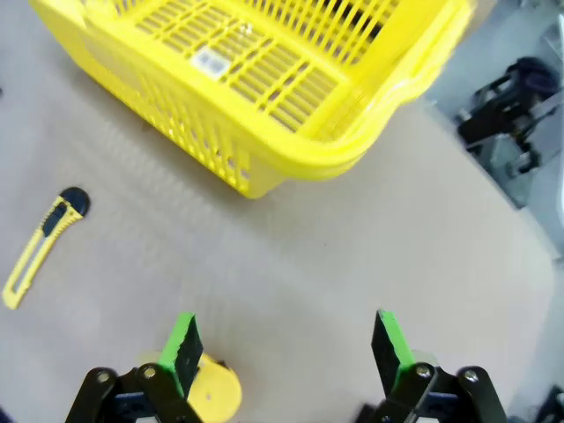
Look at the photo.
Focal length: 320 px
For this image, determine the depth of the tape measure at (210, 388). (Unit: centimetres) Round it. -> About 24 cm
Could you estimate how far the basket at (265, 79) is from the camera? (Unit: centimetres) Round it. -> About 33 cm
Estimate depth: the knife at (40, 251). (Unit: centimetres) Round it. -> About 24 cm
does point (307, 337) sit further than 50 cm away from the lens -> No
